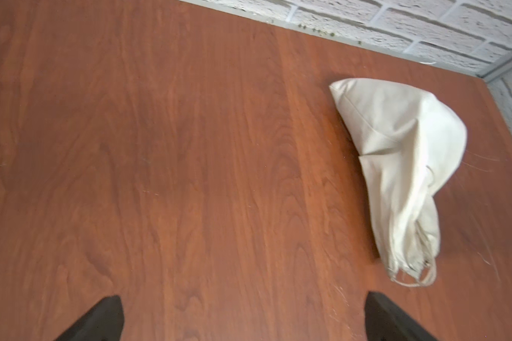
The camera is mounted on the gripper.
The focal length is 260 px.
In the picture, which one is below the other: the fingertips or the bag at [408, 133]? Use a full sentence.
In the picture, the fingertips are below the bag at [408, 133].
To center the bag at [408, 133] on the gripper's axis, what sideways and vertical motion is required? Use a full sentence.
It's 207 mm to the right and 31 mm down in the gripper's frame.
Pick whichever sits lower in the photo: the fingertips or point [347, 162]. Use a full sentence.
The fingertips are lower in the photo.
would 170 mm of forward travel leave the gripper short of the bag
yes
